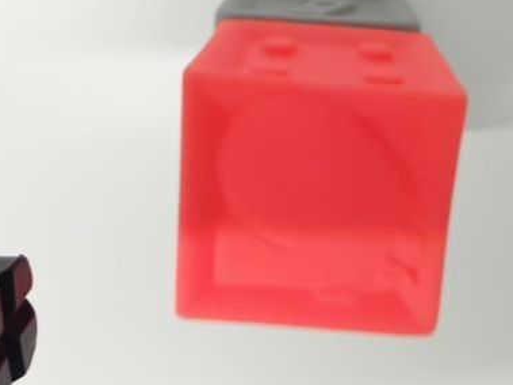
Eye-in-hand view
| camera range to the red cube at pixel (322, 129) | 13.5 centimeters |
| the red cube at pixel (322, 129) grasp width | 5.4 centimeters |
